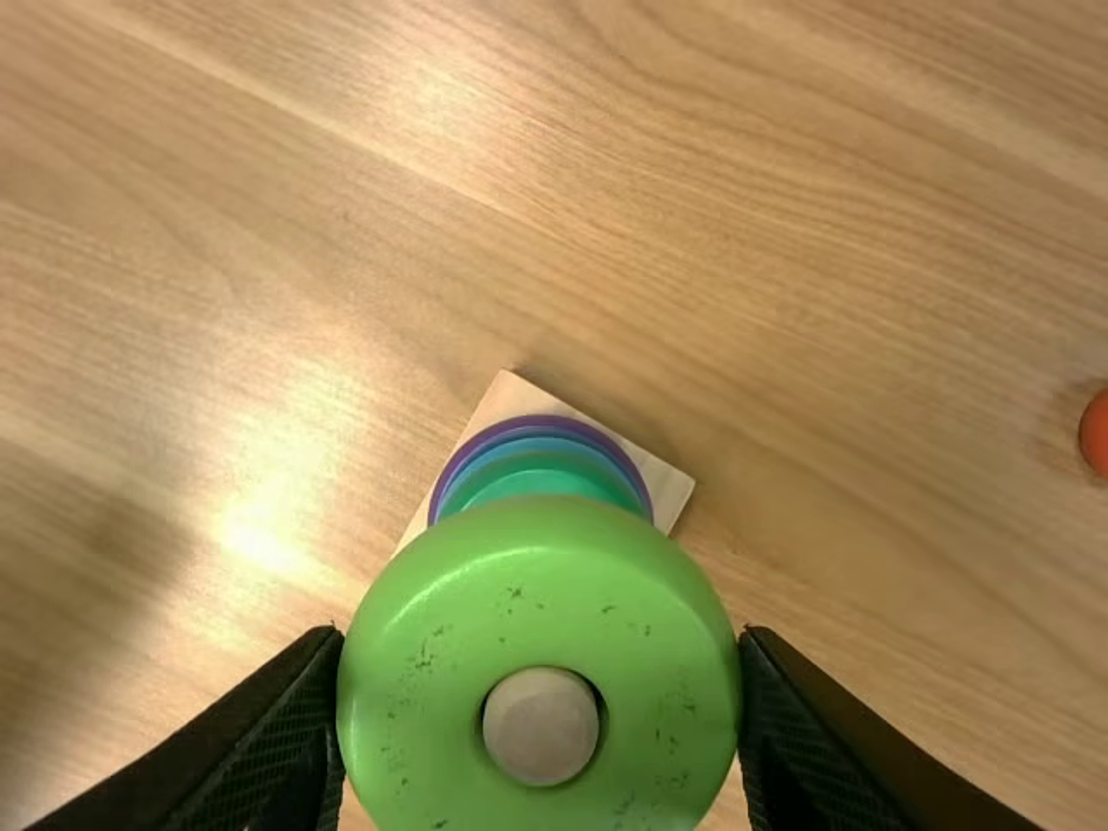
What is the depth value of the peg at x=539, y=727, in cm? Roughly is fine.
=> 8 cm
